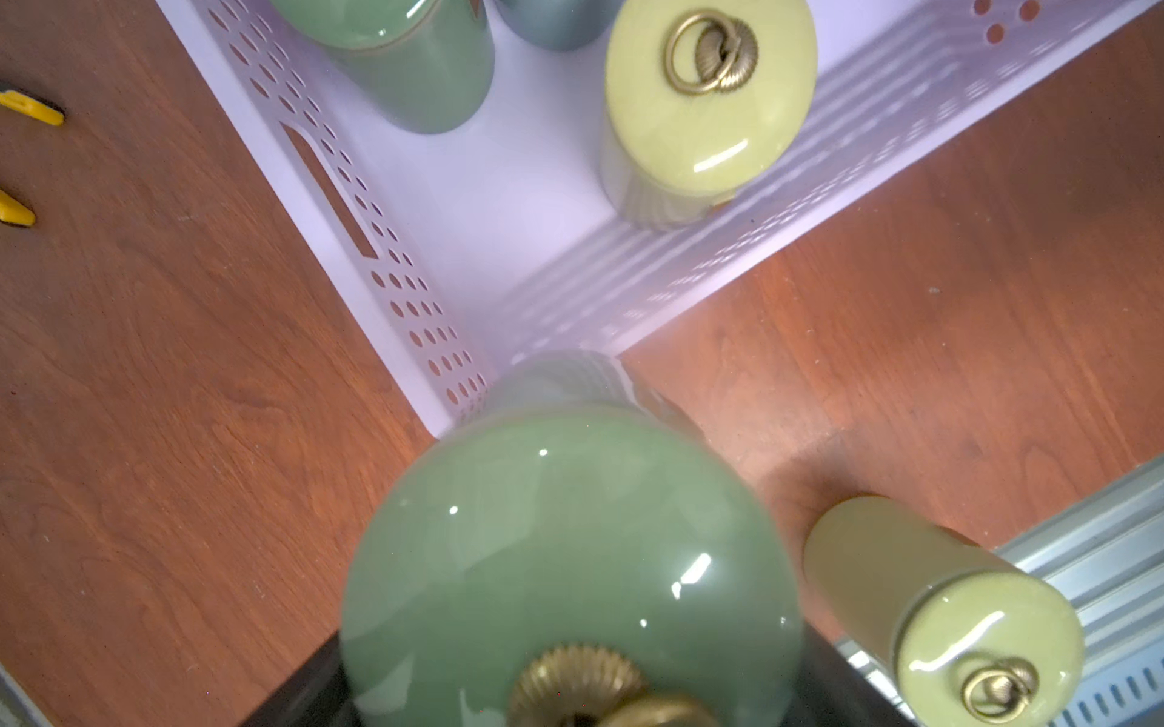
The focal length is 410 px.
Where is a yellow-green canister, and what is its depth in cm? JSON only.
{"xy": [972, 632], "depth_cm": 17.2}
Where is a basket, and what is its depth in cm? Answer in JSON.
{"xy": [482, 261], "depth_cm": 24.9}
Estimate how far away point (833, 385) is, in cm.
25.2
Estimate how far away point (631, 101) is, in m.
0.154
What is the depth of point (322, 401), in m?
0.265
